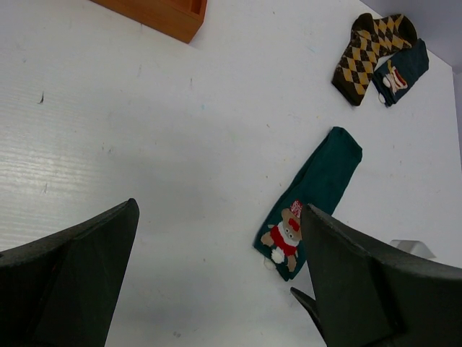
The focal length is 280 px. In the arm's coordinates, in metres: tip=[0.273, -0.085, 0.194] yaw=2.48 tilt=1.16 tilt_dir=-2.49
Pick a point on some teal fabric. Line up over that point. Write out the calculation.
Teal fabric: pixel (320, 184)
Going straight down, the gripper lands at: (138, 221)
Offset right in the picture ≈ 0.263 m
Offset up in the picture ≈ 0.064 m
Picture right, in the arm's axes = (cos(yaw), sin(yaw)) = (cos(2.48), sin(2.48)) = (-0.789, 0.614)
Picture up, in the arm's axes = (-sin(yaw), cos(yaw)) = (-0.614, -0.789)
Move = offset right × picture right + offset up × picture up = 0.263 × (-0.789, 0.614) + 0.064 × (-0.614, -0.789) = (-0.247, 0.111) m
Goal = tip + move = (0.273, -0.085) + (-0.247, 0.111) = (0.026, 0.026) m
Length of the move = √((-0.247)² + 0.111²) = 0.271 m
Lined up to begin with (within 0.02 m)? 0.271 ≥ 0.02, so no
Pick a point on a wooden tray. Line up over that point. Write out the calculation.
Wooden tray: pixel (178, 18)
Going straight down, the gripper lands at: (138, 221)
Offset right in the picture ≈ 0.018 m
Offset up in the picture ≈ 0.234 m
Picture right, in the arm's axes = (cos(yaw), sin(yaw)) = (cos(2.48), sin(2.48)) = (-0.789, 0.614)
Picture up, in the arm's axes = (-sin(yaw), cos(yaw)) = (-0.614, -0.789)
Move = offset right × picture right + offset up × picture up = 0.018 × (-0.789, 0.614) + 0.234 × (-0.614, -0.789) = (-0.158, -0.174) m
Goal = tip + move = (0.273, -0.085) + (-0.158, -0.174) = (0.115, -0.259) m
Length of the move = √((-0.158)² + (-0.174)²) = 0.235 m
Lined up to begin with (within 0.02 m)? 0.235 ≥ 0.02, so no
